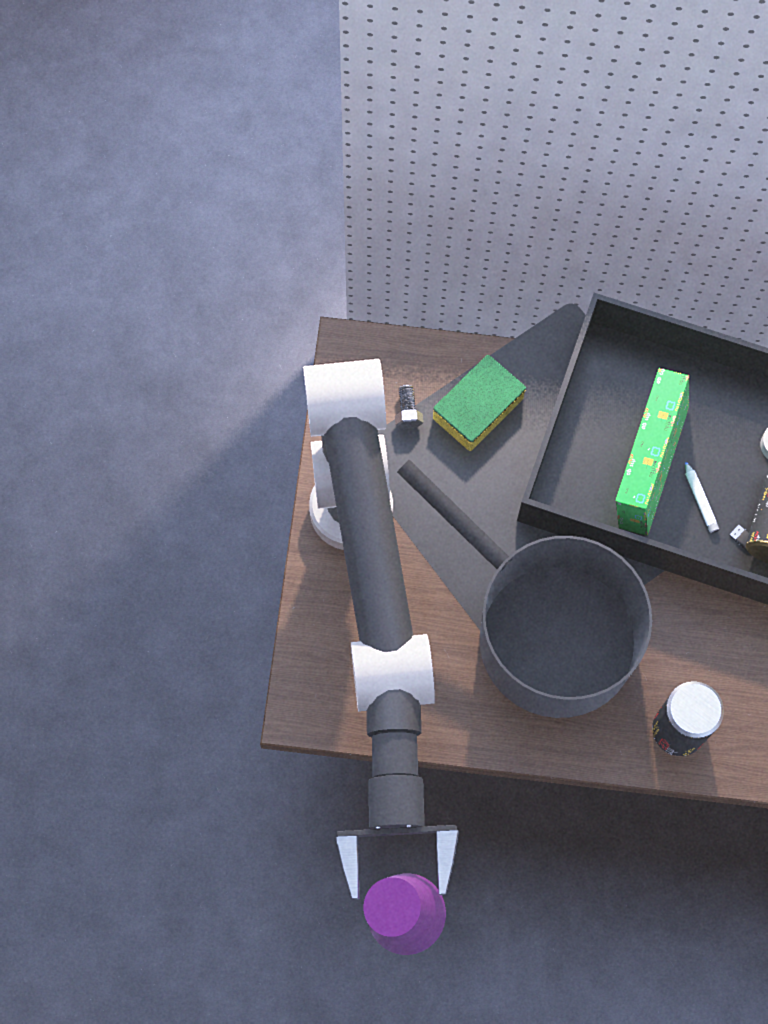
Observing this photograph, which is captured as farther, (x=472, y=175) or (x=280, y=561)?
(x=280, y=561)

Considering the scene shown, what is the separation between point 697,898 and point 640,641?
33.46 inches

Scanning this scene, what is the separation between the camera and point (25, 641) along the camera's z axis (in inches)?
117.91

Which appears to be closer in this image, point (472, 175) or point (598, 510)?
point (598, 510)

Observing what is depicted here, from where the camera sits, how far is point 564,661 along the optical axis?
2226mm

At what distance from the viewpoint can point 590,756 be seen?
86.36 inches

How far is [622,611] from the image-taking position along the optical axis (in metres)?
2.247

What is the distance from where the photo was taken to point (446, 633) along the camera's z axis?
2.241 meters

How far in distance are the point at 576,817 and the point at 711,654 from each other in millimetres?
752

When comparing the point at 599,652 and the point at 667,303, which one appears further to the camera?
the point at 667,303

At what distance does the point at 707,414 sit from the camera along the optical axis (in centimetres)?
233.3

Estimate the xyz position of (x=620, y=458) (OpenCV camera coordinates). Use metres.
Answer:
(0.303, -0.068, 2.313)

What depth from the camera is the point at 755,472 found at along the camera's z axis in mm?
2309

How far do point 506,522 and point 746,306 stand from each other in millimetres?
818

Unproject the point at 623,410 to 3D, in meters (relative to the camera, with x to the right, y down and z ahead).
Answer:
(0.309, -0.131, 2.334)

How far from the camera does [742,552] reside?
2274mm

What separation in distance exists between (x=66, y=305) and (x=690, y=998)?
61.97 inches
